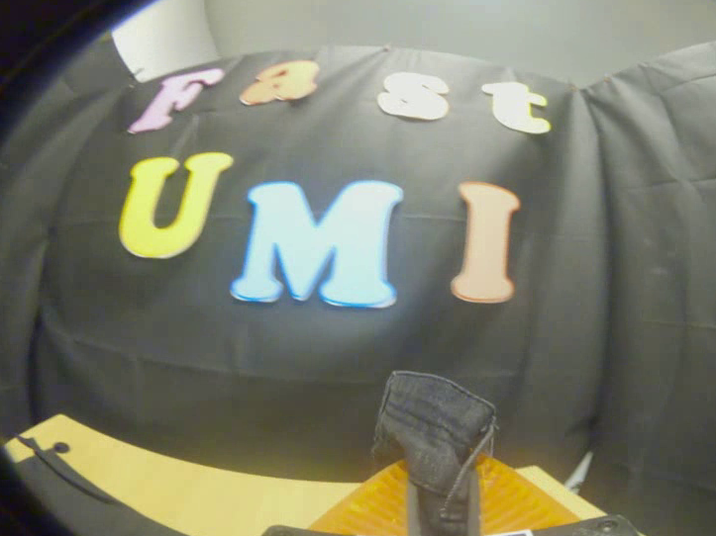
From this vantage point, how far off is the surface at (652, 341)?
That's 541 millimeters.

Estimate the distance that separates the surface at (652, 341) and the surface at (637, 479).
About 414 millimeters, straight-line.

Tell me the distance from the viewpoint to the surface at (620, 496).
Roughly 412 millimeters.

